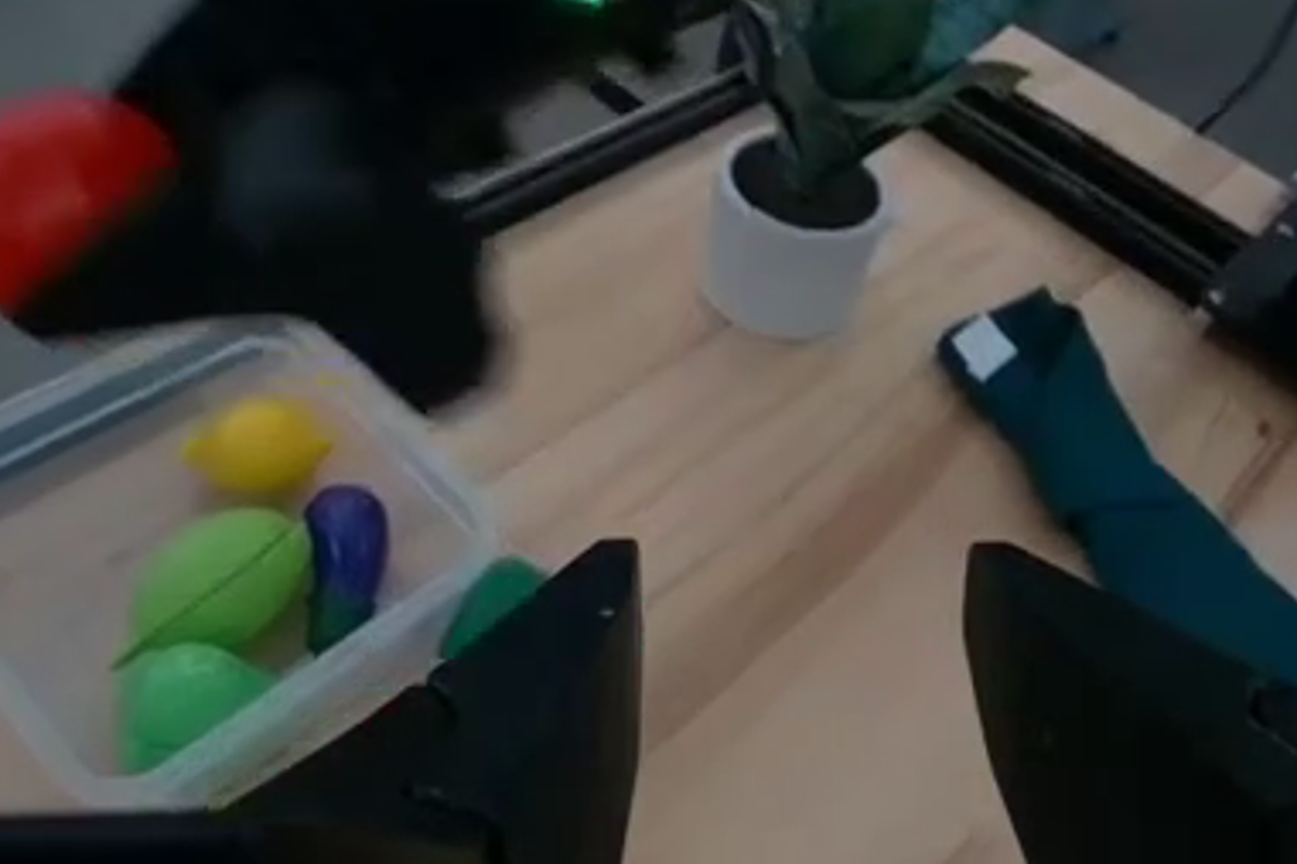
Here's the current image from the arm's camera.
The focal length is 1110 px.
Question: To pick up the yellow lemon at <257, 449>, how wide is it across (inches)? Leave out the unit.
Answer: 1.8

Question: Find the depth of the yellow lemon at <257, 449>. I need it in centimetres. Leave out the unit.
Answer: 46.4

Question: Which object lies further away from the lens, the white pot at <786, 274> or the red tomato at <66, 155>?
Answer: white pot

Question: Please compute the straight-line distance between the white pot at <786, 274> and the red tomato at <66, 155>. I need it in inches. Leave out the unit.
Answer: 15.2

